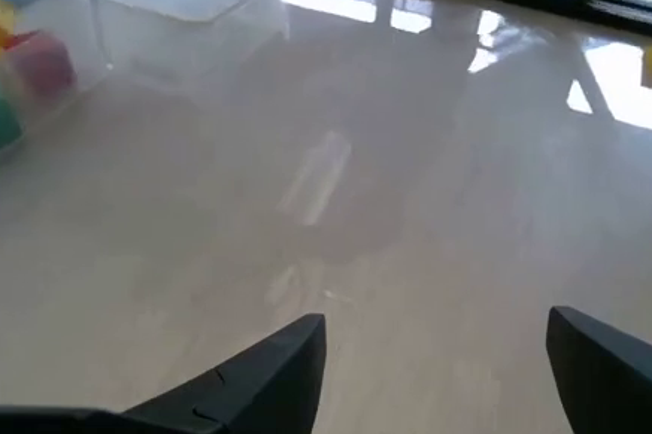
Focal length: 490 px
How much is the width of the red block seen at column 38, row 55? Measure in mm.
Roughly 38 millimetres
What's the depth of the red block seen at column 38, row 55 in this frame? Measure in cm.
Roughly 32.0 centimetres
